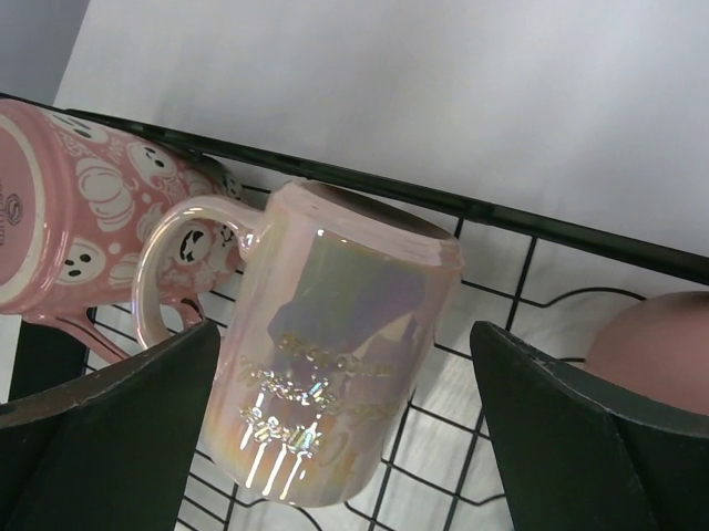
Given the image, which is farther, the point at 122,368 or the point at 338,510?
the point at 338,510

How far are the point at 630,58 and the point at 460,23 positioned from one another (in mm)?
87

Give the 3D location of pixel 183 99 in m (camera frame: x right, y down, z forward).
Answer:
(-0.122, -0.122, 0.309)

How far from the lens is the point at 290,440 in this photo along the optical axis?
0.531ft

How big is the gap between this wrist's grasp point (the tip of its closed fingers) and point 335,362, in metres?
0.01

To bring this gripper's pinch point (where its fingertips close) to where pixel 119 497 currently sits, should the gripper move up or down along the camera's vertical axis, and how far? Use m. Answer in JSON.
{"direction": "down", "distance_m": 0.025}

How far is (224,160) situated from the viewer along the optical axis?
270 mm

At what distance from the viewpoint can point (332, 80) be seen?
26.5 cm

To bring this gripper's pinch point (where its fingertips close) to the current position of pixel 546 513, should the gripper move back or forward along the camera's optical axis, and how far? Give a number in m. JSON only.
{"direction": "back", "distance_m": 0.056}

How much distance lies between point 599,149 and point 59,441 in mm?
239

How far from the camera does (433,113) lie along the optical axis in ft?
0.80

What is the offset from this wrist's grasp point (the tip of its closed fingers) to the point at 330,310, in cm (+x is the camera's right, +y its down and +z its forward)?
(-0.5, -0.6, 0.2)

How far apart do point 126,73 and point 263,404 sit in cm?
29.5

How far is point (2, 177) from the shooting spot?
6.54 inches

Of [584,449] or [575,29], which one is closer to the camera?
[584,449]

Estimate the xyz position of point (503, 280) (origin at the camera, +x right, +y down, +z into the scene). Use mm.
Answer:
(74, 6, 216)

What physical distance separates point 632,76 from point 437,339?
0.526 feet

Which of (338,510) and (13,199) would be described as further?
(338,510)

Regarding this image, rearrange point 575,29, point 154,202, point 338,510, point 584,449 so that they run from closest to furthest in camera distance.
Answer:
1. point 584,449
2. point 154,202
3. point 575,29
4. point 338,510

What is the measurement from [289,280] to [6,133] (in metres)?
0.12

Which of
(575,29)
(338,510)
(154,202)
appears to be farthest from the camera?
(338,510)

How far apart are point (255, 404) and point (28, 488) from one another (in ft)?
0.34

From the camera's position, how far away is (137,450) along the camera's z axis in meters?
0.09

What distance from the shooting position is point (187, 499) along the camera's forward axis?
29.4 centimetres

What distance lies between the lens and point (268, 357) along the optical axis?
16.0 cm

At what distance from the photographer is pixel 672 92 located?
20.2 cm

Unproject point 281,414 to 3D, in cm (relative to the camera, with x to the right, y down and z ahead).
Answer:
(-2.7, 5.4, 16.1)
